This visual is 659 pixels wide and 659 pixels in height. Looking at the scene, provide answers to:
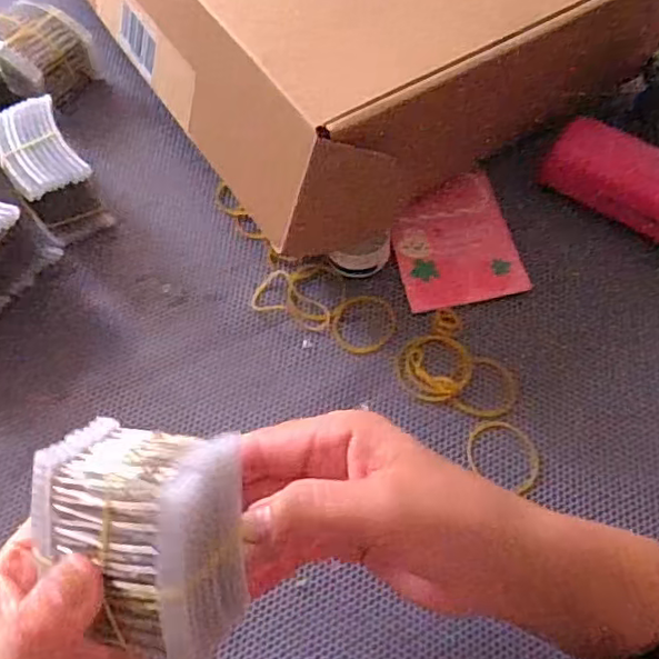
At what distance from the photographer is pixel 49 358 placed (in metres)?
0.367

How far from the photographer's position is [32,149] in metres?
0.359

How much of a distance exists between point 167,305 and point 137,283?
0.074 ft

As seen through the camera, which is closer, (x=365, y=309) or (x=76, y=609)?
(x=76, y=609)

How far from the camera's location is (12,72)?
1.355 feet

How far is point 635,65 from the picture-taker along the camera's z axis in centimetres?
41.4

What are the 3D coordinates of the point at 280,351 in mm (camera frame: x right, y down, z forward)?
(-27, 12, 367)

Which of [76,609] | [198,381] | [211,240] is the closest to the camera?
[76,609]

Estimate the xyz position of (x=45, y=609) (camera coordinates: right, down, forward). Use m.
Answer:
(-0.082, 0.080, 0.189)

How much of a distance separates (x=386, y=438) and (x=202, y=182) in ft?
0.792

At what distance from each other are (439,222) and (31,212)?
9.54 inches

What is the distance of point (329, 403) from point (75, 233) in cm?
18.4

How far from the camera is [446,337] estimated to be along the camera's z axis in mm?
362

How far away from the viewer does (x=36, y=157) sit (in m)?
0.358

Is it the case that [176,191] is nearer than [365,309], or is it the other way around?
[365,309]

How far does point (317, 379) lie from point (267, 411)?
3.2 centimetres

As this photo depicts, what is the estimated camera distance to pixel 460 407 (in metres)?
0.354

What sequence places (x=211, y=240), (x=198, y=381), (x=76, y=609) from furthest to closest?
1. (x=211, y=240)
2. (x=198, y=381)
3. (x=76, y=609)

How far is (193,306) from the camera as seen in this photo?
380 mm

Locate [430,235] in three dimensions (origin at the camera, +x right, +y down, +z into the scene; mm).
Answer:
(60, -56, 395)

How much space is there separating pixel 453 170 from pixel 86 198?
0.740 feet

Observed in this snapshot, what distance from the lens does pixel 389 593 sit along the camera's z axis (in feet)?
0.868

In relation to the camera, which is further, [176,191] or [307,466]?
[176,191]
